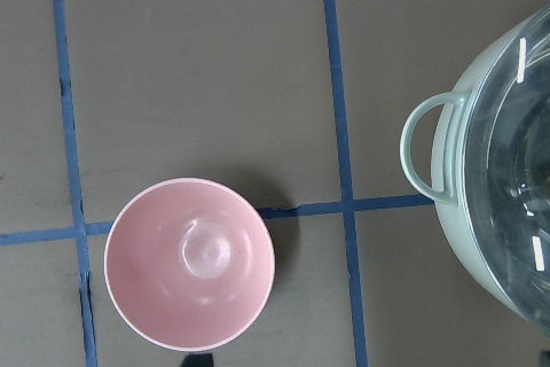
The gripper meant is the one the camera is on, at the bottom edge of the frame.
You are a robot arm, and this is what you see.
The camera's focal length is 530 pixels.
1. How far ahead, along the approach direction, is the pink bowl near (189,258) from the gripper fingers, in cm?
29.6cm
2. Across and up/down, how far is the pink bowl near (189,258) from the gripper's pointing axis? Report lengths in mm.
136mm to the left, then 46mm down
